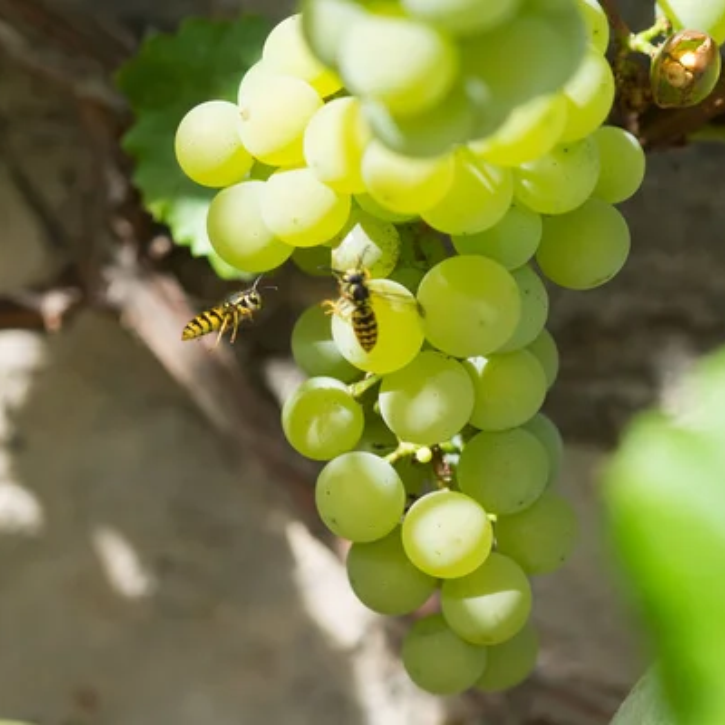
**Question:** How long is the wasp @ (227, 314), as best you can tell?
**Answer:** 2.1 centimeters.

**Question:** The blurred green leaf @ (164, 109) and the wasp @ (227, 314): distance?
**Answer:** 7.7 centimeters.

